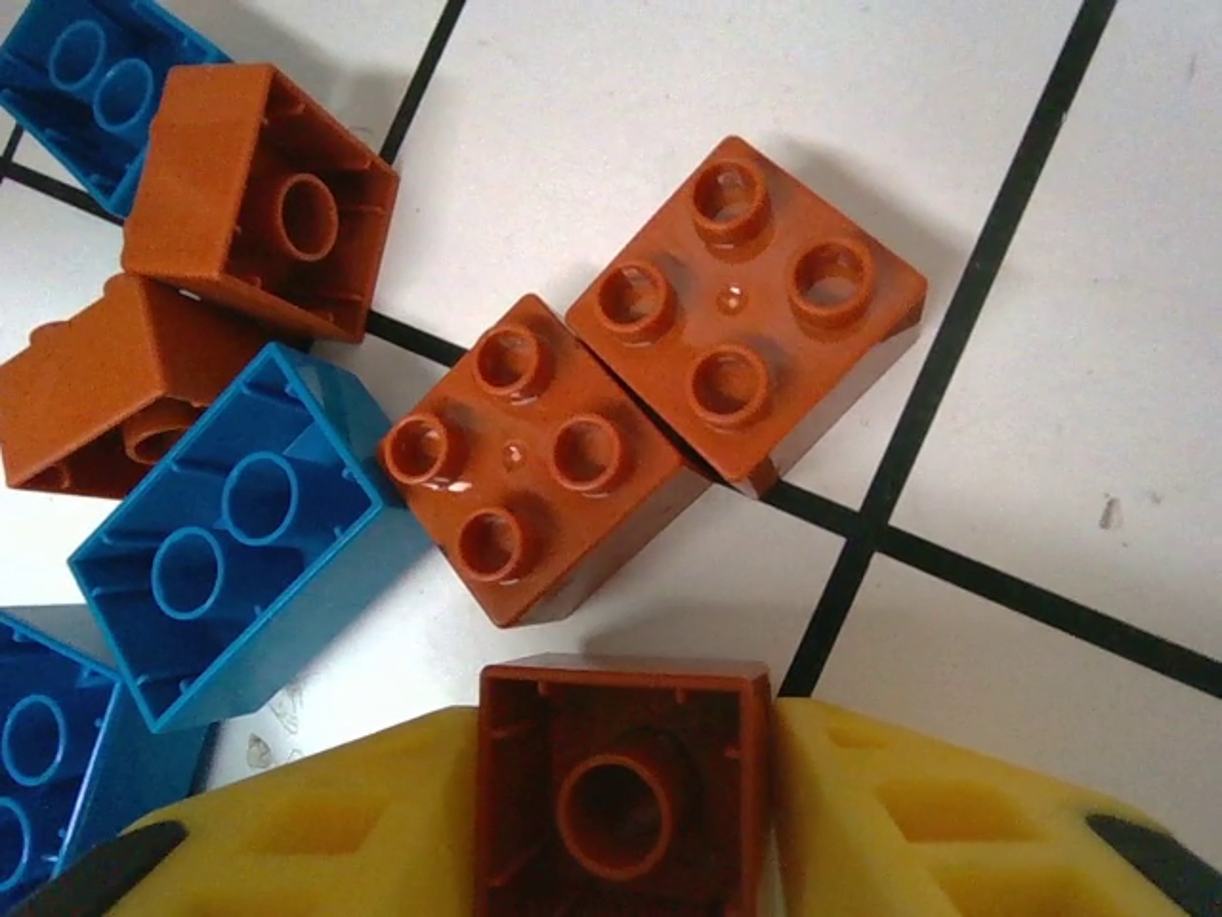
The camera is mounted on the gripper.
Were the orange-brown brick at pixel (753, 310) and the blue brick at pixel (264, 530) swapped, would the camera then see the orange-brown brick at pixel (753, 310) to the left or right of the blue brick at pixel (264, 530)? Left.
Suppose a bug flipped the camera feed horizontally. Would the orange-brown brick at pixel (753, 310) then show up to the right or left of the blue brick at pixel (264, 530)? Left.
